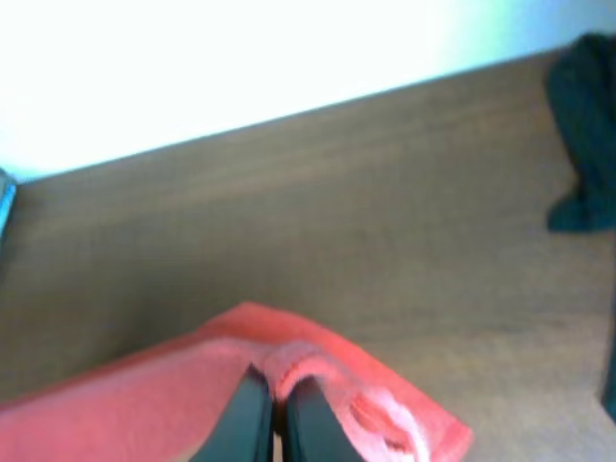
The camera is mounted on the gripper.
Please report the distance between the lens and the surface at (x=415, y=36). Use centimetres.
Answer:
About 62.8 cm from the camera.
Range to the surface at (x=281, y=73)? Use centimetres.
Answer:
Estimated at 65.4 cm.
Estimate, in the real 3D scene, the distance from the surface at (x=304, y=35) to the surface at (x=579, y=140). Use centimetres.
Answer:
It comes to 39.8 cm.
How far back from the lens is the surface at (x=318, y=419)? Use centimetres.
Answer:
6.6 cm from the camera.
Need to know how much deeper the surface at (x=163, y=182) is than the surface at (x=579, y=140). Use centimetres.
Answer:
Looks like 12.9 cm.
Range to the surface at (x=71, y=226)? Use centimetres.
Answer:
Approximately 69.4 cm.
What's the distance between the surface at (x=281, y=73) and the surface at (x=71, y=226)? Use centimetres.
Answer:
My estimate is 44.4 cm.
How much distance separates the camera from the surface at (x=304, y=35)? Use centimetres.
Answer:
Roughly 60.5 cm.
